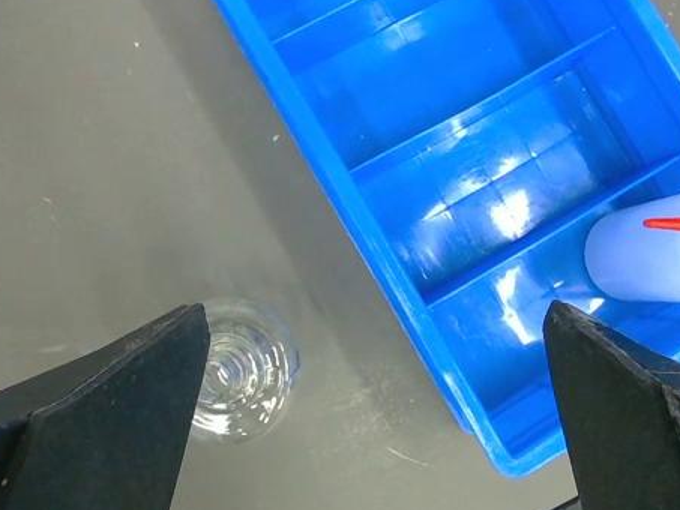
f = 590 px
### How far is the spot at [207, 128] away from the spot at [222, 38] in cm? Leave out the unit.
6.0

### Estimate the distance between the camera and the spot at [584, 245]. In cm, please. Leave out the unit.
37.0

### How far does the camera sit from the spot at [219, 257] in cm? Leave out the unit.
36.7

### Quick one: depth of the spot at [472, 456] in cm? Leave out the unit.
36.2

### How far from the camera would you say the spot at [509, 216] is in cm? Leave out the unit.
37.0

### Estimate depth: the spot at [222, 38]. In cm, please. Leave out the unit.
37.8

